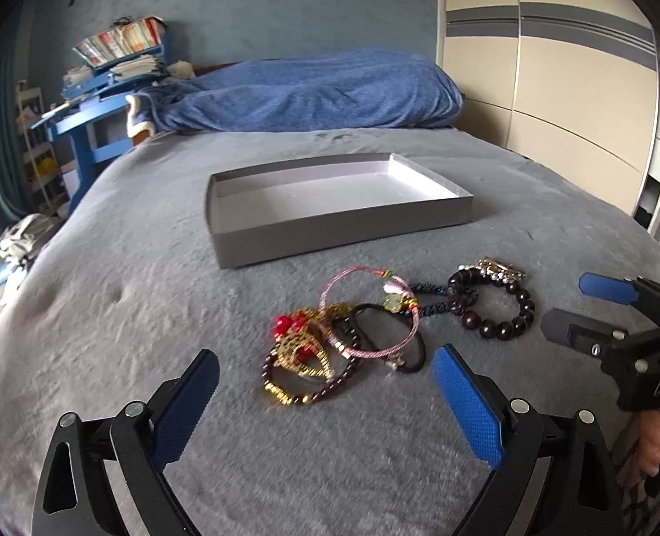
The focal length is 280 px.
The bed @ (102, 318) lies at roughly 6.8 inches from the camera.
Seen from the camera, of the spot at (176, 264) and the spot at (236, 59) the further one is the spot at (236, 59).
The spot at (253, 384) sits 5.6 inches from the camera.
